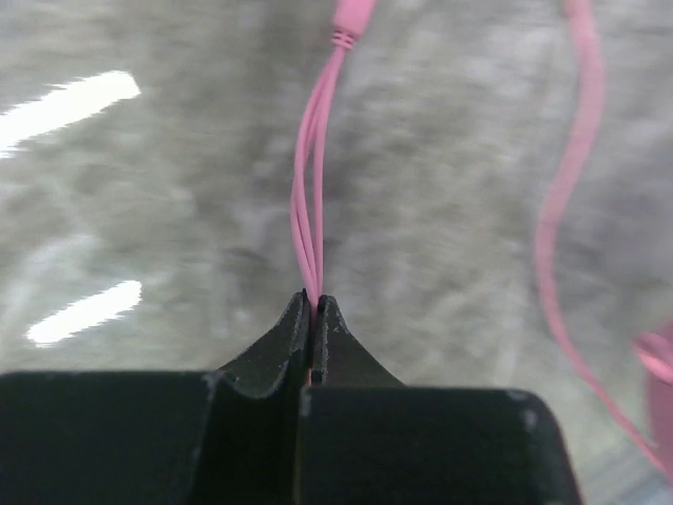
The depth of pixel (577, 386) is 0.272 m.
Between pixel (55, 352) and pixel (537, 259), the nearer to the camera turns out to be pixel (55, 352).
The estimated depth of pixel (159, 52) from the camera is 0.134 m.
